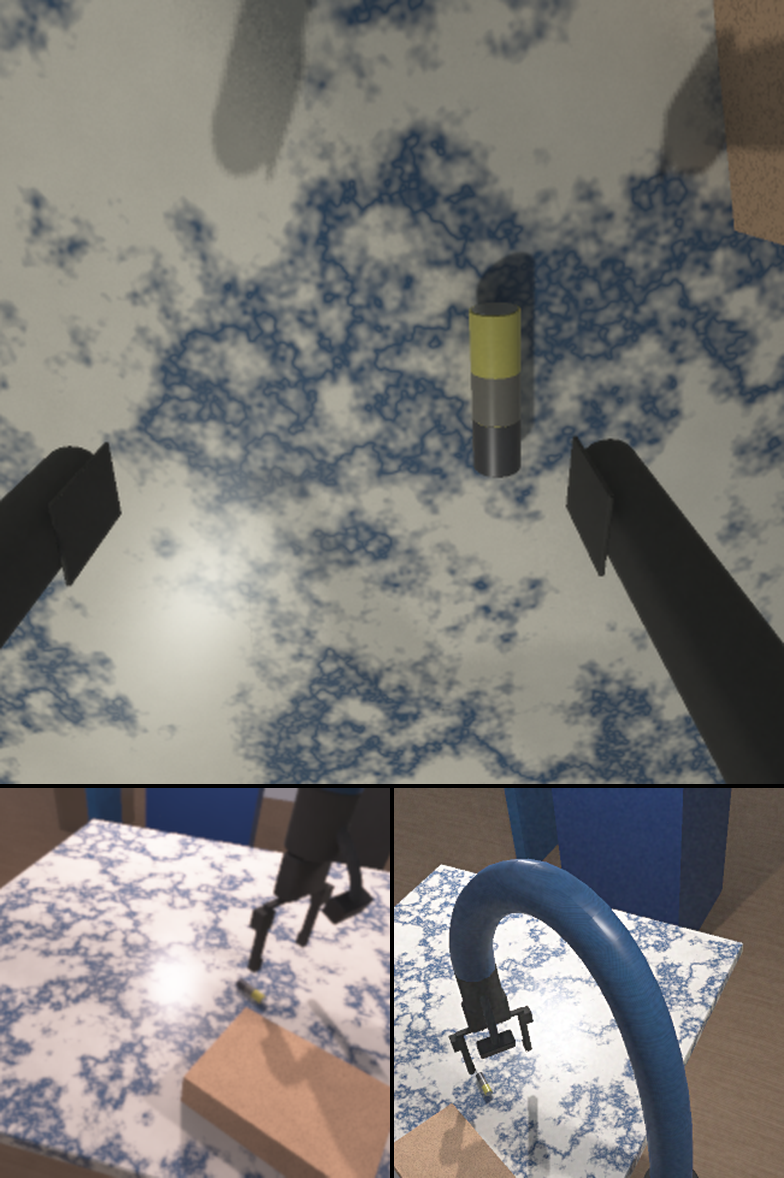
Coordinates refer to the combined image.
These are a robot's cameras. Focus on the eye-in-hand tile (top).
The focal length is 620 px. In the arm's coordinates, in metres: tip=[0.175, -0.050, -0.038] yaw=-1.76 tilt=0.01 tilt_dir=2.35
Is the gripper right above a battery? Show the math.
Battery: pixel (496, 388)
Going straight down, the gripper lands at: (357, 372)
Gap right in the image ≈ 0.040 m
Gap up in the image ≈ -0.001 m
Image right, in the arm's axes = (cos(yaw), sin(yaw)) = (cos(-1.76), sin(-1.76)) = (-0.188, -0.982)
Image up, in the arm's axes = (-sin(yaw), cos(yaw)) = (0.982, -0.188)
Move = gap right × image right + gap up × image up = 0.040 × (-0.188, -0.982) + (-0.001) × (0.982, -0.188) = (-0.009, -0.039) m
Target = tip + move = (0.175, -0.050) + (-0.009, -0.039) = (0.166, -0.089) m
Distance to move = √((-0.009)² + (-0.039)²) = 0.040 m
Lined up (within 0.02 m)? 0.040 ≥ 0.02, so no
